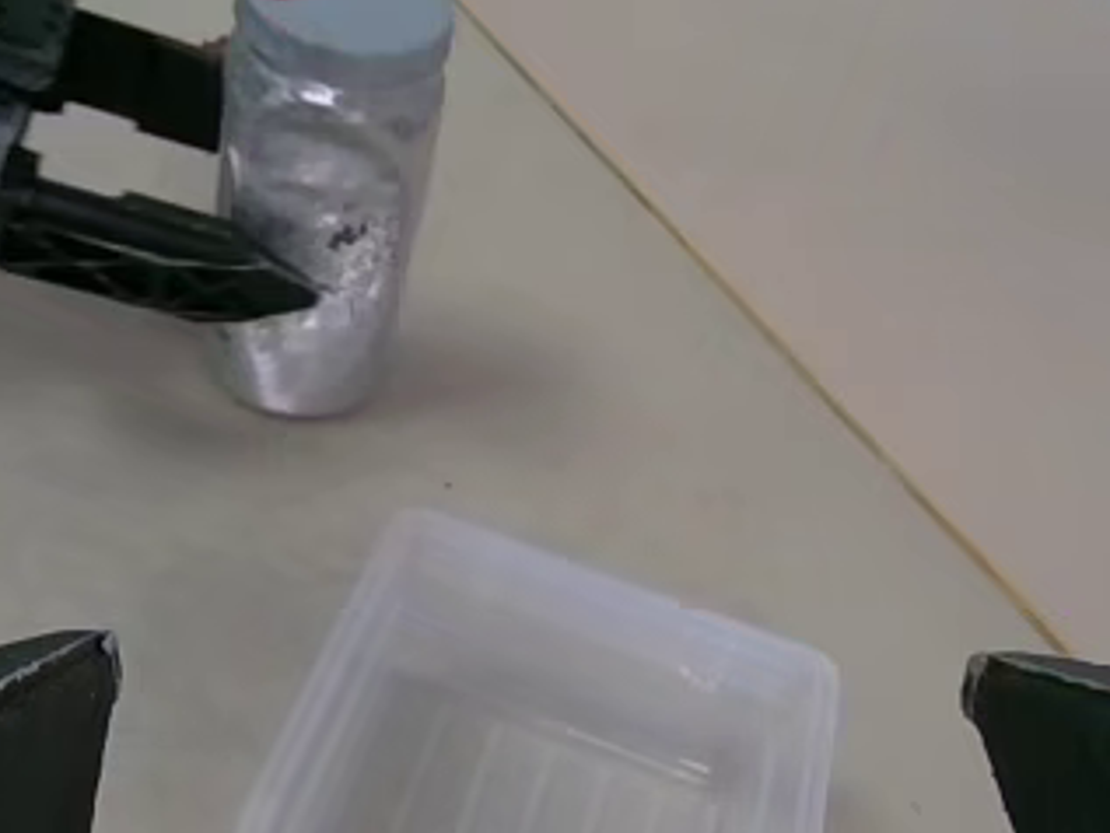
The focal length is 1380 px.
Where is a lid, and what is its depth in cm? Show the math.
Pixel: (341, 12)
Opposite edges: (239, 14), (449, 14)
Size in the image = 449 − 239 = 210 px
Actual size ≈ 4.9 cm
Depth = focal length × actual size / size in the image = 1380 × 4.9 / 210 = 32.2 cm
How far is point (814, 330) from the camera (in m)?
0.453
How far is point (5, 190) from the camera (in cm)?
31.0
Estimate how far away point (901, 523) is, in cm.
39.8
